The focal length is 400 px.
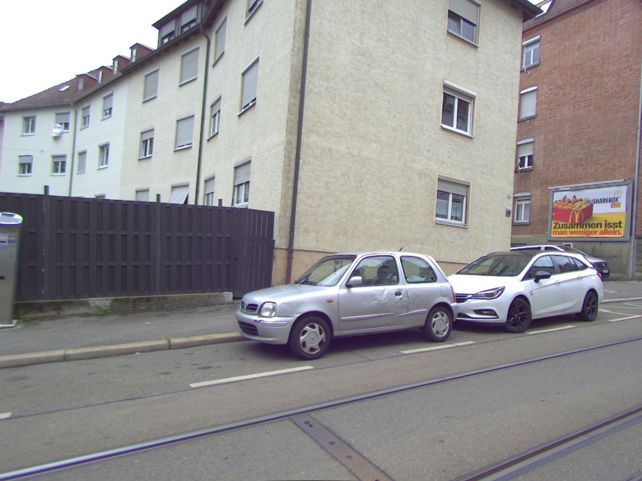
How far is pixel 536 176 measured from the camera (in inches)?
949

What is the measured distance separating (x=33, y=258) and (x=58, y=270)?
0.43 m

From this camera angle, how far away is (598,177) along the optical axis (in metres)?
20.2

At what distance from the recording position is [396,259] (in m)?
6.22

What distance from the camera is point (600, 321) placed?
8004mm

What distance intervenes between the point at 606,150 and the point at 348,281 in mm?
21933

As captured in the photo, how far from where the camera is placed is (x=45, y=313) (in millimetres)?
6780

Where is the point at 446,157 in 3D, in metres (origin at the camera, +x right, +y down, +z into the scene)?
(3.82, -2.41, 12.07)

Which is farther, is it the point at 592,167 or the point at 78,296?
the point at 592,167

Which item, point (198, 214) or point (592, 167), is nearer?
point (198, 214)

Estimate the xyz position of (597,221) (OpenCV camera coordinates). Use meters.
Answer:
(14.49, -0.96, 20.99)

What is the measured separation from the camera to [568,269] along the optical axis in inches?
331

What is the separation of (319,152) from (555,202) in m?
18.9

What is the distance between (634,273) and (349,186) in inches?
689

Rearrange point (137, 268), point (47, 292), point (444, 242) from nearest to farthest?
point (47, 292), point (137, 268), point (444, 242)

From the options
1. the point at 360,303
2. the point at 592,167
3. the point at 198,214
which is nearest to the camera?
the point at 360,303

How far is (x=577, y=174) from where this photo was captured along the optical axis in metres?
22.2

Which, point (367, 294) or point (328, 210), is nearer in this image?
point (367, 294)

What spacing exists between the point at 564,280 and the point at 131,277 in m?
8.71

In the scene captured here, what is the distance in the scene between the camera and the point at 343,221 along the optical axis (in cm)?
1011

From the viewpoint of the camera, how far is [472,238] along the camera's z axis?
1280 centimetres

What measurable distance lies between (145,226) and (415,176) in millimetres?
7387

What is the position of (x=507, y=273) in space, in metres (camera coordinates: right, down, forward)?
(3.48, 0.59, 7.44)
